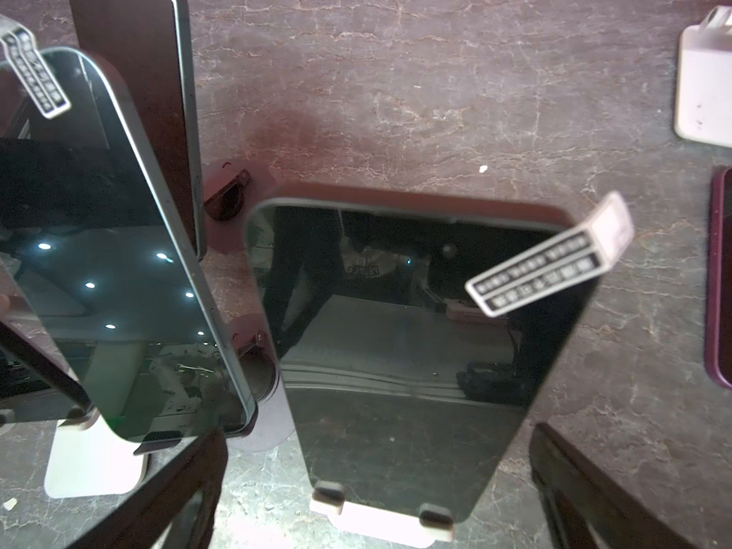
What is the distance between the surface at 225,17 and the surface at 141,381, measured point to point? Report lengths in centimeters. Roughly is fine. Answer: roughly 37 cm
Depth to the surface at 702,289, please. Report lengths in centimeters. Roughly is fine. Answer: roughly 20 cm
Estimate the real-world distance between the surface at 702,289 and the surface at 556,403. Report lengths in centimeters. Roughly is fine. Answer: roughly 12 cm
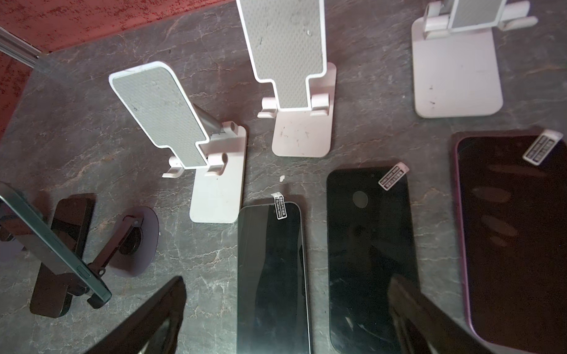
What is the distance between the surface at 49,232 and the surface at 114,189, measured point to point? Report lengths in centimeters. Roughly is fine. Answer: roughly 15 cm
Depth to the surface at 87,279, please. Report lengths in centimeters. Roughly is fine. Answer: roughly 20 cm
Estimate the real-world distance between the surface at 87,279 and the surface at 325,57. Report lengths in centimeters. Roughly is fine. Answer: roughly 29 cm
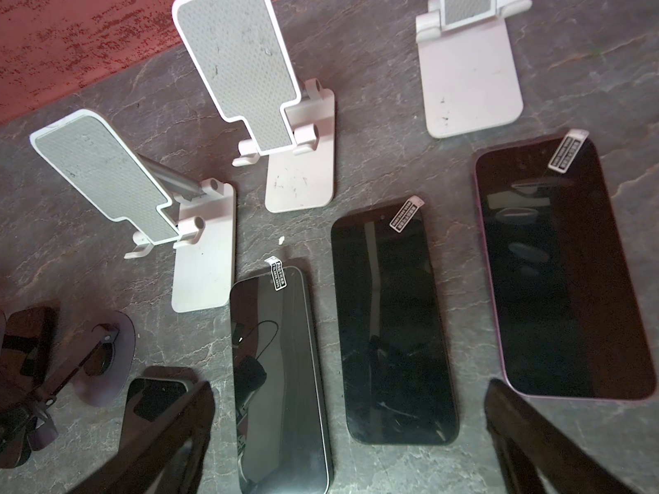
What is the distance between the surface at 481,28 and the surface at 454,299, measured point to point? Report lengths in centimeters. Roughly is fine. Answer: roughly 20 cm
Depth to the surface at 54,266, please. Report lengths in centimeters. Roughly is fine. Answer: roughly 36 cm
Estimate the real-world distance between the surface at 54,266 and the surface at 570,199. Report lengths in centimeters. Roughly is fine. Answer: roughly 53 cm
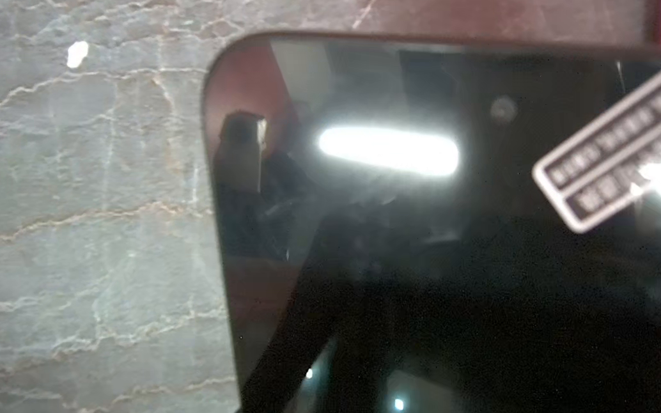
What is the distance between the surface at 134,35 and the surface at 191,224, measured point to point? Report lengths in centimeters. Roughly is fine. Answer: roughly 5 cm
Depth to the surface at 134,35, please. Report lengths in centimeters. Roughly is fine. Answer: roughly 13 cm
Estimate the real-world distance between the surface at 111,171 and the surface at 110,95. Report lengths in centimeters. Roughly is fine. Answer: roughly 2 cm
